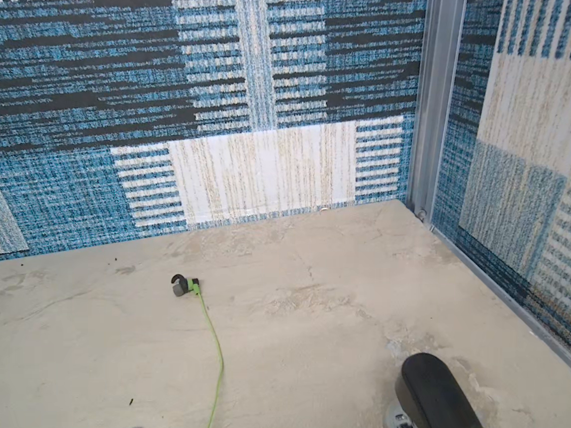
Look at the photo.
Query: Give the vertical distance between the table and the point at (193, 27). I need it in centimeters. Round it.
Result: 22 centimeters
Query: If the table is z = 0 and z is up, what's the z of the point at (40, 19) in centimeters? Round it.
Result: 23 centimeters
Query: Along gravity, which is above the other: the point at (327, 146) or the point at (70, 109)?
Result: The point at (70, 109)
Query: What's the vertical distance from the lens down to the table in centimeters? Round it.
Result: 22 centimeters
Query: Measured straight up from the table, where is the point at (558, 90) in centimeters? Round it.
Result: 16 centimeters
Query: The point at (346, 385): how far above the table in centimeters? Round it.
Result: 0 centimeters
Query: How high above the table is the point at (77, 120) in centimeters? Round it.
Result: 14 centimeters
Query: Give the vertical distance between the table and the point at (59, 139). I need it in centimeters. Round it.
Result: 12 centimeters
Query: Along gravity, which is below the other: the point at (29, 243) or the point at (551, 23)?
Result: The point at (29, 243)
